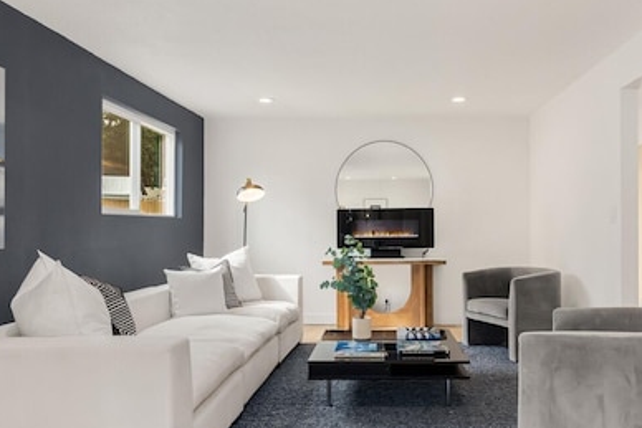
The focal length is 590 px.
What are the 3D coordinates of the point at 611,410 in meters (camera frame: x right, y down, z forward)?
(1.03, 0.70, 1.98)

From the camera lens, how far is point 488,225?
649 centimetres

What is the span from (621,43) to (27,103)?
12.4 feet

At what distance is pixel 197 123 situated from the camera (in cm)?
665

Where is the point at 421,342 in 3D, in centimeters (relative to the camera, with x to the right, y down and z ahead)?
(65, 83, 373)

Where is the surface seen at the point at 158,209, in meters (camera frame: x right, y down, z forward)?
(-1.55, -0.04, 5.85)

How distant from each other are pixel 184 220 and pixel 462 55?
11.2 ft

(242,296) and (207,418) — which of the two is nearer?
(207,418)

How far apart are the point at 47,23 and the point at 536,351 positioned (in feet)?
11.2

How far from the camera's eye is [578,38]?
3.73 m

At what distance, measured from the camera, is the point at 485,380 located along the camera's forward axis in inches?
161

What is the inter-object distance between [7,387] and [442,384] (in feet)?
8.66

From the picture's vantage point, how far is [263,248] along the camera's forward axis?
675cm

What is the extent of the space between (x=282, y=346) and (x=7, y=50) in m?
2.70

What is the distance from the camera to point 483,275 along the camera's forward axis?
5.48 metres

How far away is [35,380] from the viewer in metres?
2.37

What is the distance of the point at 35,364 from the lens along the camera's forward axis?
2.38 metres

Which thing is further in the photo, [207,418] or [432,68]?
[432,68]

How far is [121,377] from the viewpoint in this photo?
236cm

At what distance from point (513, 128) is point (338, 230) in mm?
2292

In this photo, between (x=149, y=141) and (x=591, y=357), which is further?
(x=149, y=141)

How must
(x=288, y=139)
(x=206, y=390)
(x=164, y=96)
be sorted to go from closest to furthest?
(x=206, y=390) < (x=164, y=96) < (x=288, y=139)

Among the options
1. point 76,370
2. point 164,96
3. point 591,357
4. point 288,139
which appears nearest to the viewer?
point 591,357
